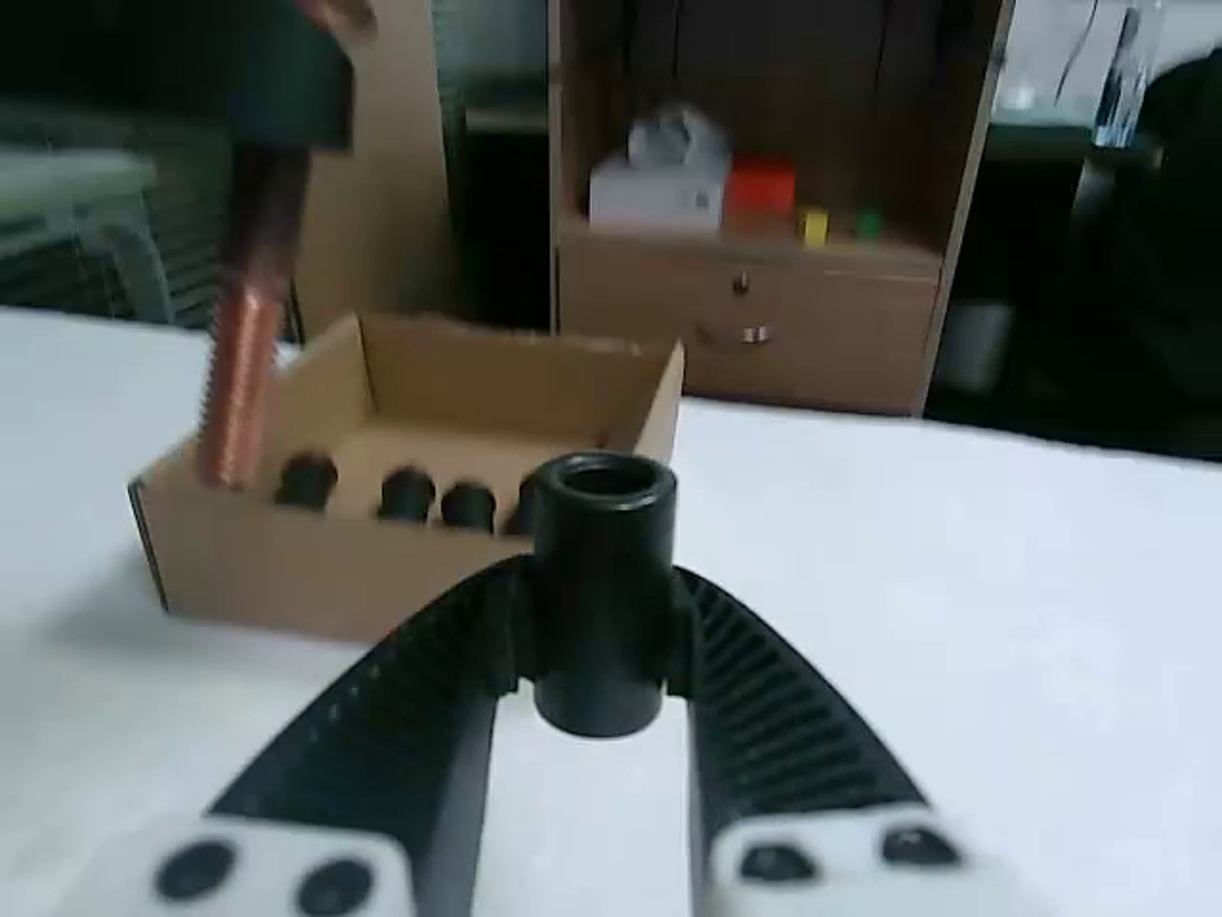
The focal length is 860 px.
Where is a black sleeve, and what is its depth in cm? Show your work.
Location: (602, 575)
Endpoints: (599, 738), (609, 452)
Size in pixels = sqrt((609 - 599)^2 + (738 - 452)^2) = 286 px
True size ≈ 4.3 cm
Depth = focal length * true size / size in pixels = 860 * 4.3 / 286 = 12.9 cm
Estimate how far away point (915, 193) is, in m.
1.31
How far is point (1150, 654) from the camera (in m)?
0.29
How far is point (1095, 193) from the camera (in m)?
1.77
